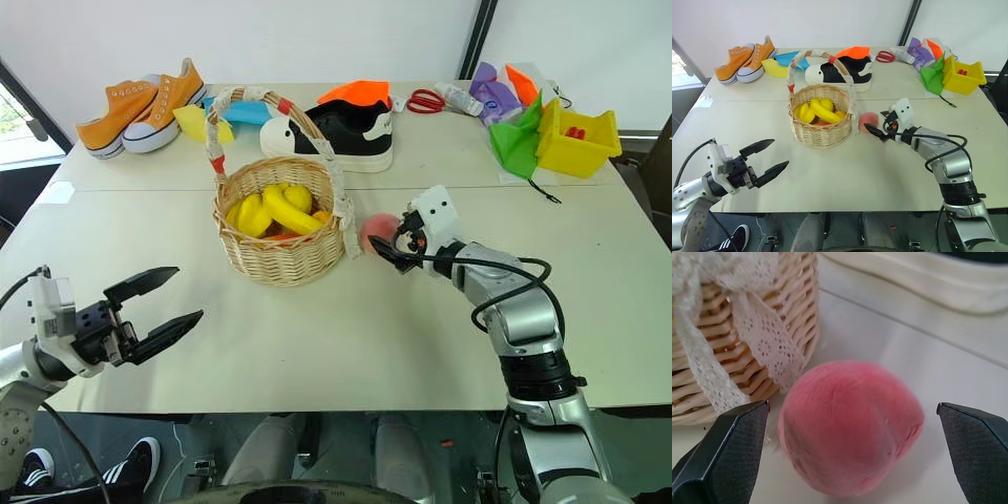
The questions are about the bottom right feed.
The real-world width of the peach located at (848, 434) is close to 2.5 inches.
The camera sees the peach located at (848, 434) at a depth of 4.4 inches.
